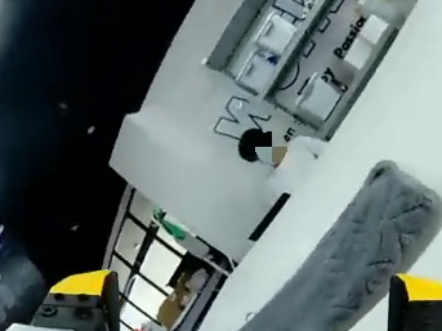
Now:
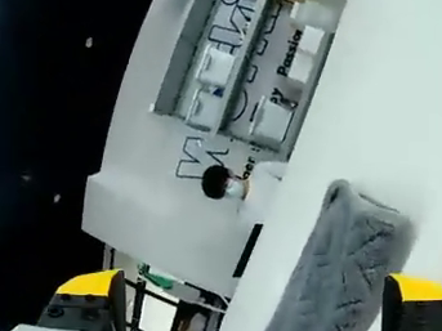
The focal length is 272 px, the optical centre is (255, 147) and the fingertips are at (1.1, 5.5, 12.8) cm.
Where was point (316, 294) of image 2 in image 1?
[346, 256]
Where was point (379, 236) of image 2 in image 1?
[420, 207]
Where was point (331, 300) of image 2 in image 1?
[363, 260]
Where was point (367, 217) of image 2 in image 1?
[412, 189]
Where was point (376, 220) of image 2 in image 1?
[419, 194]
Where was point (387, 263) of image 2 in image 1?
[420, 232]
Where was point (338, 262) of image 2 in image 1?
[376, 227]
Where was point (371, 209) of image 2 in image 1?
[415, 184]
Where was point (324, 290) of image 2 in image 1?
[355, 253]
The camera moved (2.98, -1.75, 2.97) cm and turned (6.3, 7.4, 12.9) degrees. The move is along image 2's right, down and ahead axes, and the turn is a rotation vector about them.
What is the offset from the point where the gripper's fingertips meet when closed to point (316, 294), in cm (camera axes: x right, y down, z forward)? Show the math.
In image 1: (346, 256)
Lens distortion: too large to triangulate
Depth by eye ≈ 21.3 cm
Right of the camera ≈ 5.4 cm
Down from the camera ≈ 13.1 cm
Offset = (right, down, depth) − fingertips = (5.4, 13.1, 21.3) − (1.1, 5.5, 12.8) = (4.3, 7.6, 8.5) cm
Between the fingers? no
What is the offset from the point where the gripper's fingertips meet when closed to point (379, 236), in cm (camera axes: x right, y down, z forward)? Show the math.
In image 1: (420, 207)
Lens distortion: too large to triangulate
Depth by eye ≈ 14.8 cm
Right of the camera ≈ 7.6 cm
Down from the camera ≈ 5.5 cm
Offset = (right, down, depth) − fingertips = (7.6, 5.5, 14.8) − (1.1, 5.5, 12.8) = (6.5, 0.0, 2.0) cm
Between the fingers? no
